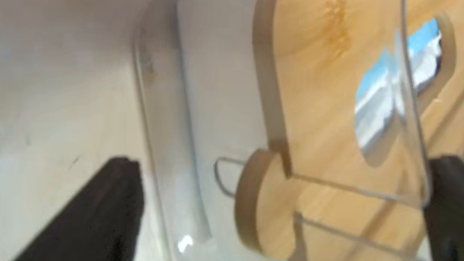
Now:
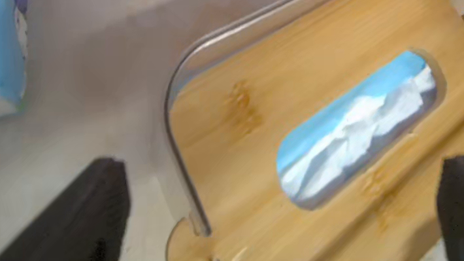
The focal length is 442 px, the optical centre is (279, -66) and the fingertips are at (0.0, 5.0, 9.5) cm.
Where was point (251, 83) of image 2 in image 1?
out of view
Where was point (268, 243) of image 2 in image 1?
[341, 198]
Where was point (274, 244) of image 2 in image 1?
[345, 201]
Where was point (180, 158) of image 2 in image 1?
[273, 67]
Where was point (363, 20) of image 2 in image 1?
out of view
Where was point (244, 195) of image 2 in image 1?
[328, 135]
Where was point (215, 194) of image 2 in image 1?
[305, 127]
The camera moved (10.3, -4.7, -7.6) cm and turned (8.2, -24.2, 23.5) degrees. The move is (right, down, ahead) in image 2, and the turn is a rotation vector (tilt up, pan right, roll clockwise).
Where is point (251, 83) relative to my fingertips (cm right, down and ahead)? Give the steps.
Same point in image 1: out of view, so can't triangulate
Depth ≈ 19.9 cm
Right of the camera ≈ -1.3 cm
Down from the camera ≈ 6.3 cm
From the fingertips = (right, down, depth) − fingertips = (-1.3, 6.3, 19.9) − (0.0, 5.0, 9.5) = (-1.3, 1.3, 10.4) cm
Between the fingers? no
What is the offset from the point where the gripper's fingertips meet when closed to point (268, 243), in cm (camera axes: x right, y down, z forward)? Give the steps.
Same point in image 1: (341, 198)
Lens distortion: small
Without the rotation = (341, 198) rotated by (-8.2, 24.2, -23.5) degrees = (742, 262)
Shift in x = 742 − 268 = 474 px
Pixels from centre = 742 − 279 = 463 px
Depth = (focal length × move right − pixels from centre × move ahead) / shift = (442 × 10.3 − 463 × (-7.6)) / 474 = (4552.6 − (-3518.8)) / 474 = 8071.4 / 474 = 17.0 cm
Right of the camera ≈ -0.4 cm
Down from the camera ≈ 11.1 cm
From the fingertips = (right, down, depth) − fingertips = (-0.4, 11.1, 17.0) − (0.0, 5.0, 9.5) = (-0.4, 6.1, 7.5) cm
Between the fingers? no
